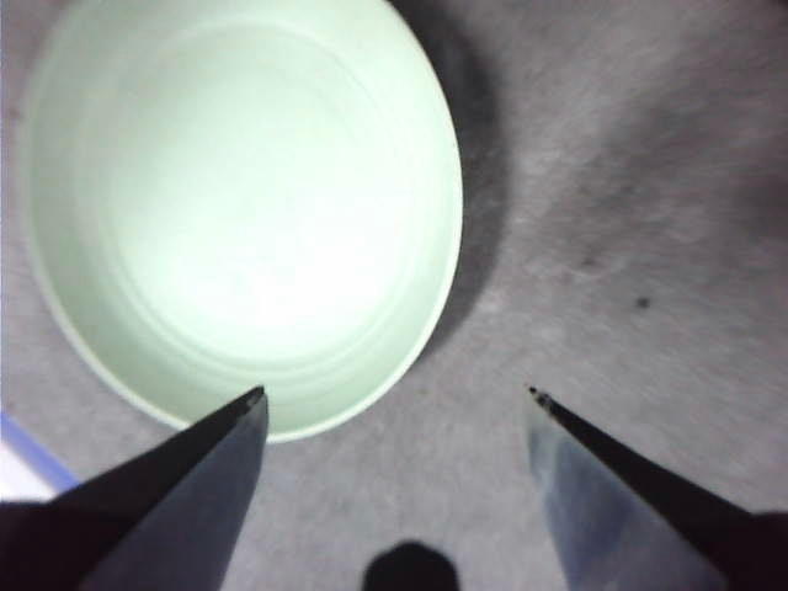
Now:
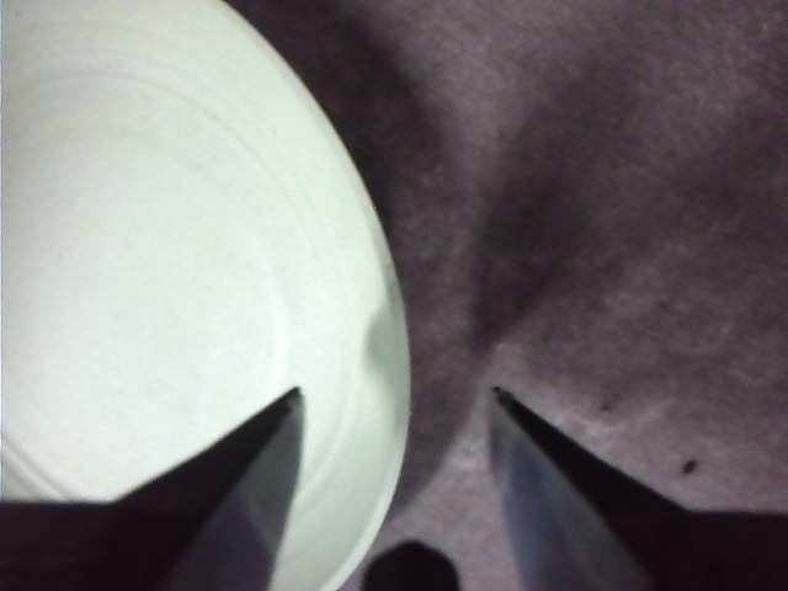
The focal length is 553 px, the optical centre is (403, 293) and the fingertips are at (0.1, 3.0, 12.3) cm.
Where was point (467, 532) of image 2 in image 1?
[487, 360]
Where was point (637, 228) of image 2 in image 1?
[612, 136]
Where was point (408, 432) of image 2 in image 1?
[450, 287]
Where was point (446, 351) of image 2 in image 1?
[481, 225]
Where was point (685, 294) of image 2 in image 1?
[642, 181]
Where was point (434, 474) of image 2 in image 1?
[465, 317]
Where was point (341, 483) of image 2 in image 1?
[392, 330]
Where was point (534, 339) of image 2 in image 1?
[542, 214]
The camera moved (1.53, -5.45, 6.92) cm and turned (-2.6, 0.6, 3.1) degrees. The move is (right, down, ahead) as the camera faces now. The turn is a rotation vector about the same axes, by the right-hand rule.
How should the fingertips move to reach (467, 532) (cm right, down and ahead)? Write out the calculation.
Match in image 1: (487, 360)
Lens distortion: small
Corrected for the turn = (487, 360) rotated by (2.6, -0.6, -3.1) degrees = (484, 330)
Disparity in y = 330 - 532 = -202 px
Pixels from centre = 330 - 293 = 37 px
Depth = (focal length × move down - pixels from centre × move ahead) / disparity = (553 × (-5.45) - 37 × 6.92) / (-202) = (-3013.85 - 256.04) / (-202) = -3269.89 / (-202) = 16.2 cm
Right of the camera = (x - centre x) × depth / focal length = (467 - 403) × 16.2 / 553 = 1.9 cm
Down from the camera = (y - centre y) × depth / focal length = (532 - 293) × 16.2 / 553 = 7.0 cm
From the fingertips = (right, down, depth) - fingertips = (1.9, 7.0, 16.2) - (0.1, 3.0, 12.3) = (1.8, 4.0, 3.9) cm
Between the fingers? no
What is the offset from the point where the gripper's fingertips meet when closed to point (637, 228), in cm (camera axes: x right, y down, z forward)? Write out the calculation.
Match in image 1: (612, 136)
Lens distortion: small
Corrected for the turn = (612, 136) rotated by (2.6, -0.6, -3.1) degrees = (599, 98)
Disparity in y = 98 - 228 = -130 px
Pixels from centre = 98 - 293 = -195 px
Depth = (focal length × move down - pixels from centre × move ahead) / disparity = (553 × (-5.45) - (-195) × 6.92) / (-130) = (-3013.85 - (-1349.4)) / (-130) = -1664.45 / (-130) = 12.8 cm
Right of the camera = (x - centre x) × depth / focal length = (637 - 403) × 12.8 / 553 = 5.4 cm
Down from the camera = (y - centre y) × depth / focal length = (228 - 293) × 12.8 / 553 = -1.5 cm
From the fingertips = (right, down, depth) - fingertips = (5.4, -1.5, 12.8) - (0.1, 3.0, 12.3) = (5.3, -4.5, 0.5) cm
Between the fingers? no
